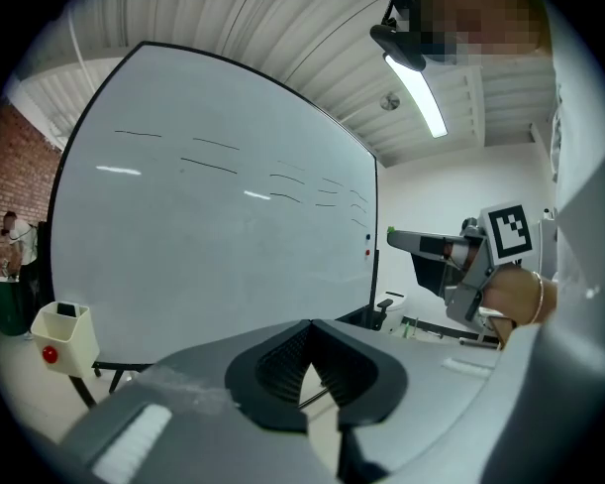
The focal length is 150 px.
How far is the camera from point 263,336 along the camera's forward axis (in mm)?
74

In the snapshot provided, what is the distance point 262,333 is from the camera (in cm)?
7.8

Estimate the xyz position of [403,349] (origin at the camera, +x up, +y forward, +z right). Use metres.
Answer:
(-0.051, 0.054, 0.048)

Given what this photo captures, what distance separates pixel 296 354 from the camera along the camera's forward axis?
80 mm

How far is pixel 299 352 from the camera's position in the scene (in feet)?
0.275

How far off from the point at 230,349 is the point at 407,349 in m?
0.084

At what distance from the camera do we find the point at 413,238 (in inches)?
6.82

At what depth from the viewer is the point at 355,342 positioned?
0.066 metres

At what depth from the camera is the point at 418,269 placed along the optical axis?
0.204m

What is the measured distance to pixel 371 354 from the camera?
54 mm

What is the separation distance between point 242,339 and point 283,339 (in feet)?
0.074

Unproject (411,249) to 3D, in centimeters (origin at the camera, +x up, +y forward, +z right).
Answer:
(-1.0, 17.7, 14.8)

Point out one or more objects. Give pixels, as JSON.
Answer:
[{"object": "whiteboard", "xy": [212, 234]}, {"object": "cream box", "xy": [63, 335]}]
